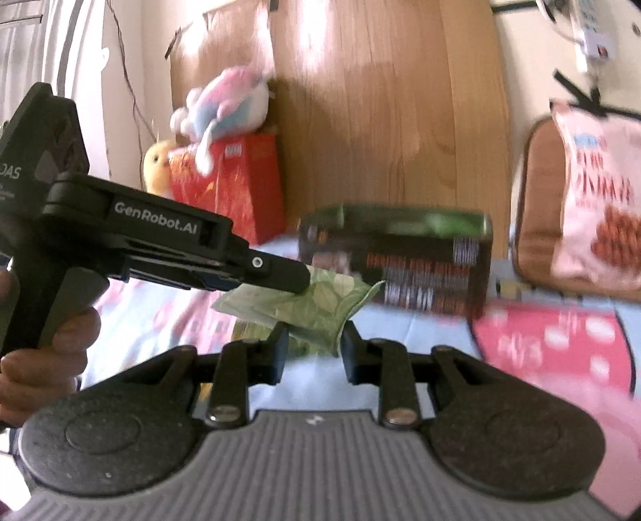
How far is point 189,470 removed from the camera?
39 millimetres

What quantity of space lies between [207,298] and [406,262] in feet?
0.754

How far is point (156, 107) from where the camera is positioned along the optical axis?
0.677 m

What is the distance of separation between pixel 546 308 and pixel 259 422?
0.323 m

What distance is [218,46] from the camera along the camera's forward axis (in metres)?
0.519

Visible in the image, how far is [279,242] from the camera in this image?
0.533 metres

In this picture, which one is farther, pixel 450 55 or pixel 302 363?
pixel 450 55

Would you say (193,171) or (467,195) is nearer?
(467,195)

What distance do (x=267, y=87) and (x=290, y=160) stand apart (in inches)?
5.90

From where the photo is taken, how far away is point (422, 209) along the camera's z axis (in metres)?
0.359

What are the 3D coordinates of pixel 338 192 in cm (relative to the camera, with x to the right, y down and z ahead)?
(4.4, -12.0, 53.0)

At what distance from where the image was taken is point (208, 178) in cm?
50.4

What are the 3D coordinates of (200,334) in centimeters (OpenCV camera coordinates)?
(-11.1, 7.4, 27.3)

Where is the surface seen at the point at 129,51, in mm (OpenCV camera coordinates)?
(-545, -609, 594)

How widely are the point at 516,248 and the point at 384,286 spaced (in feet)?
0.923

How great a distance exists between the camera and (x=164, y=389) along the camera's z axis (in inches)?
2.41

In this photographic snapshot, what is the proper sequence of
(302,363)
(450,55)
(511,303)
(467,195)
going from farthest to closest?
(467,195) → (450,55) → (511,303) → (302,363)

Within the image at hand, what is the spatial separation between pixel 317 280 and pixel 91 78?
96.2cm

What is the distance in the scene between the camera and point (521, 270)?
1.112 feet

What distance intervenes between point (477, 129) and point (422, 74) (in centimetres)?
11.7

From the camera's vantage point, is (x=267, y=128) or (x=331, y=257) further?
(x=267, y=128)

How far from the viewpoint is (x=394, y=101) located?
1.352 ft

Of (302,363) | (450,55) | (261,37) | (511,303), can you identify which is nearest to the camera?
(302,363)
